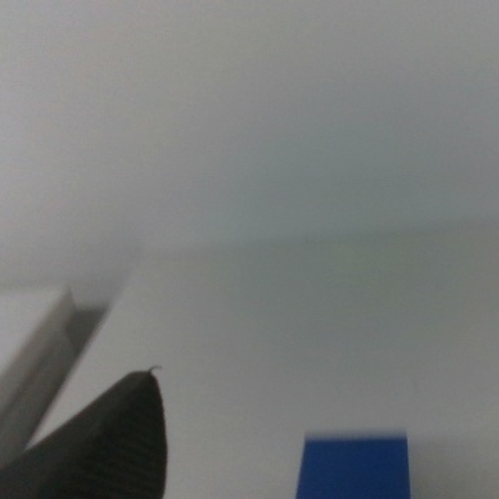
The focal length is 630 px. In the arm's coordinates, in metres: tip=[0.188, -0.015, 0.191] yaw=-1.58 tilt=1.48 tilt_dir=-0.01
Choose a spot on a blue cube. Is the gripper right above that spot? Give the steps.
Blue cube: at (354, 466)
Going straight down, the gripper lands: below the picture
Error right in the picture ≈ -0.002 m
Error up in the picture ≈ 0.125 m
Picture right, in the arm's axes = (cos(yaw), sin(yaw)) = (cos(-1.58), sin(-1.58)) = (-0.009, -1.000)
Picture up, in the arm's axes = (-sin(yaw), cos(yaw)) = (1.000, -0.009)
Move = error right × picture right + error up × picture up = -0.002 × (-0.009, -1.000) + 0.125 × (1.000, -0.009) = (0.125, 0.001) m
Goal = tip + move = (0.188, -0.015) + (0.125, 0.001) = (0.313, -0.014) m
Distance to move = √(0.125² + 0.001²) = 0.125 m
Lined up (within 0.02 m)? 0.125 ≥ 0.02, so no
